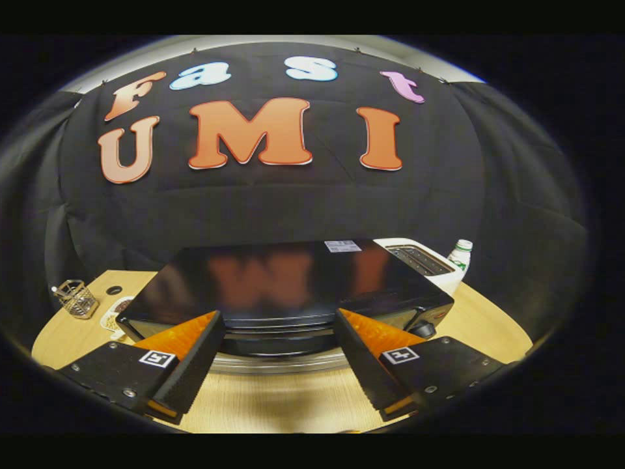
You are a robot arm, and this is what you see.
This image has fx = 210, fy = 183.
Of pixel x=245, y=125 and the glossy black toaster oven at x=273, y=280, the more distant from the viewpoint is pixel x=245, y=125.
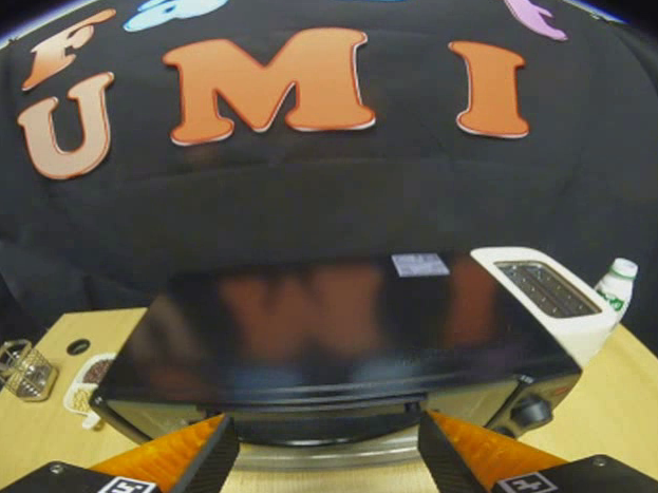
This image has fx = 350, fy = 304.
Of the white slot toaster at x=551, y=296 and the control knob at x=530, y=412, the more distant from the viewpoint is the white slot toaster.
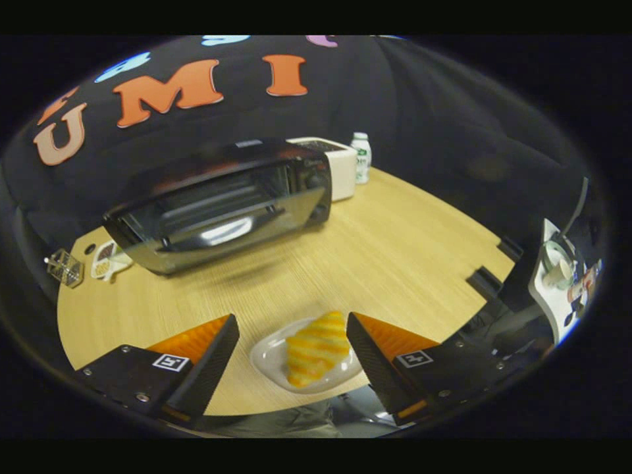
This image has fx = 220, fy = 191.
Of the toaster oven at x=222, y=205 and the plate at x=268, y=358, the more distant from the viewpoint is the toaster oven.
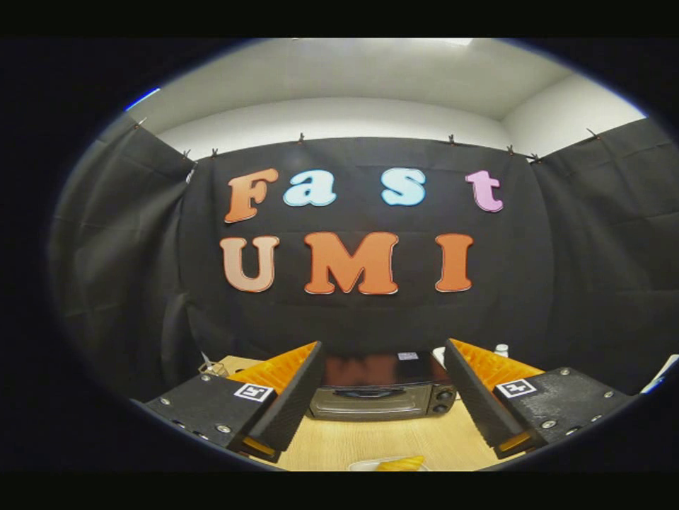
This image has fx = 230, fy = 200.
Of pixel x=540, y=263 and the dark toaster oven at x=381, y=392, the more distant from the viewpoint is pixel x=540, y=263.
